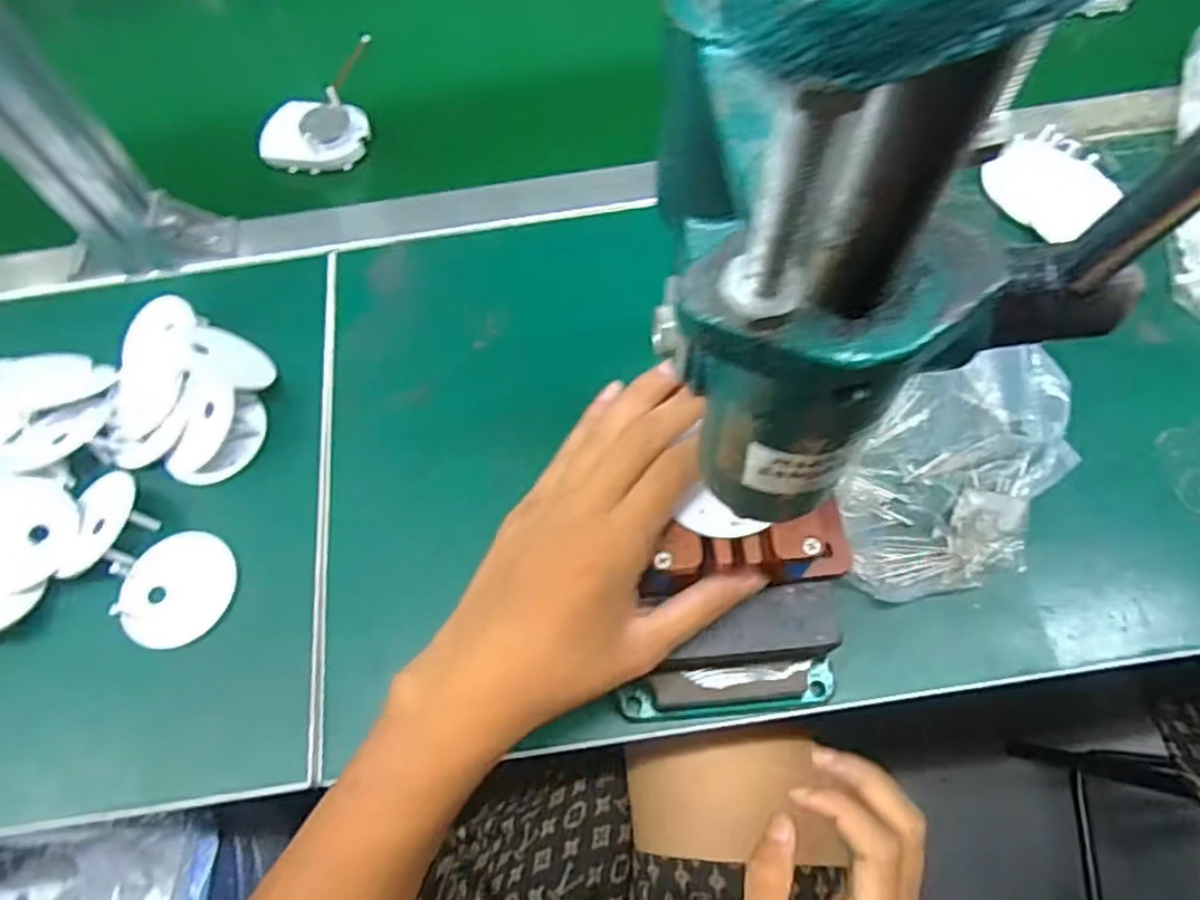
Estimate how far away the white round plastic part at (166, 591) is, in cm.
39.9
